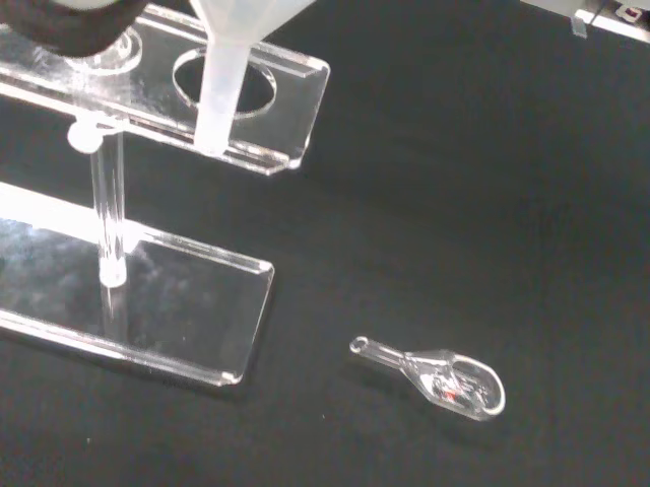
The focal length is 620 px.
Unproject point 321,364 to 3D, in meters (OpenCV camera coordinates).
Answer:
(-0.004, 0.081, 0.416)

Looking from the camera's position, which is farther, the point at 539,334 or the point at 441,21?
the point at 441,21

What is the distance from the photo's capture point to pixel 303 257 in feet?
1.54

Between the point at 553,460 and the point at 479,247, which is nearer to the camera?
the point at 553,460

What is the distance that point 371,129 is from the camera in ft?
1.91

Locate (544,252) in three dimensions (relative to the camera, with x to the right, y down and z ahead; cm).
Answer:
(18.6, 0.7, 53.5)

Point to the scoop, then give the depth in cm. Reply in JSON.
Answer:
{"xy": [437, 370], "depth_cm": 41.7}

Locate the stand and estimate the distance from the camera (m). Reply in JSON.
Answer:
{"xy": [296, 91], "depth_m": 0.289}

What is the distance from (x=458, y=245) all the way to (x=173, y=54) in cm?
30.4

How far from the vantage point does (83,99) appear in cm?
25.8

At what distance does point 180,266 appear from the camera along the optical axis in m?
0.43

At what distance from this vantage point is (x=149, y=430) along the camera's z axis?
363mm

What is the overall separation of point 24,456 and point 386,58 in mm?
501

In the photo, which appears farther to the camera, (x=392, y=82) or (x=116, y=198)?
(x=392, y=82)

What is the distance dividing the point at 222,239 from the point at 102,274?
0.304 ft

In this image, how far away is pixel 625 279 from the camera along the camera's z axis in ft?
1.76

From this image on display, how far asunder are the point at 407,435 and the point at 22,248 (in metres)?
0.28

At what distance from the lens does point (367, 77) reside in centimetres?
63.0

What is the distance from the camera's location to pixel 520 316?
19.08 inches
